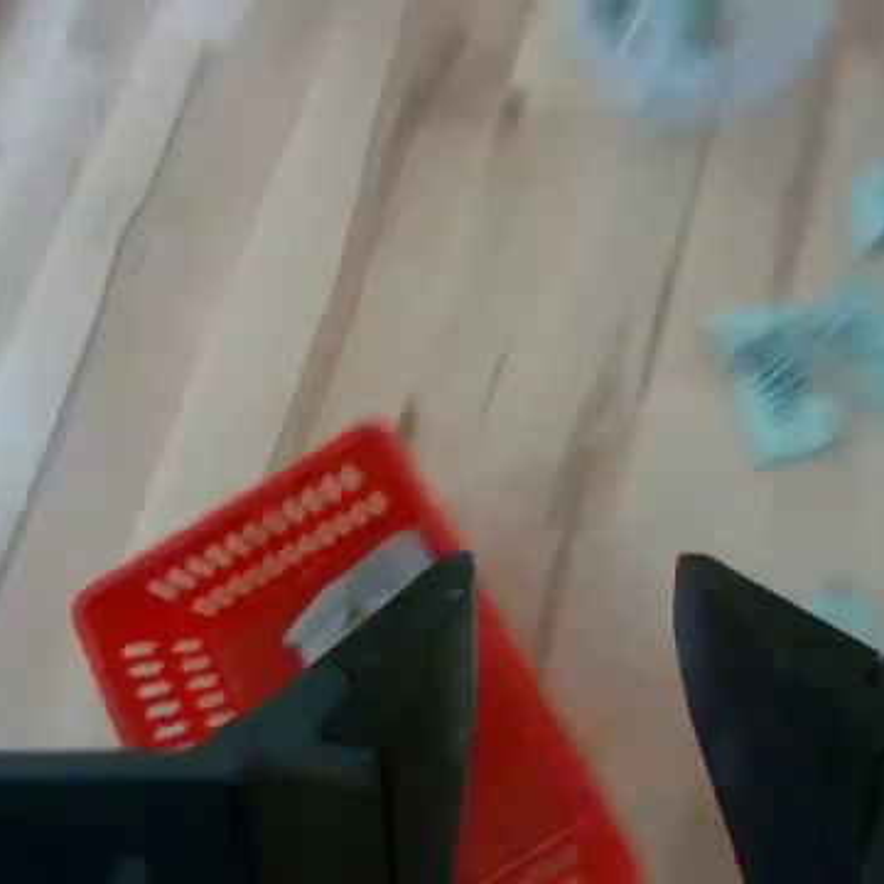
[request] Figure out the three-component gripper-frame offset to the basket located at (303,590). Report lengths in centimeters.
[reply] It's 8.3 centimeters to the left, 9.0 centimeters down and 15.6 centimeters forward.
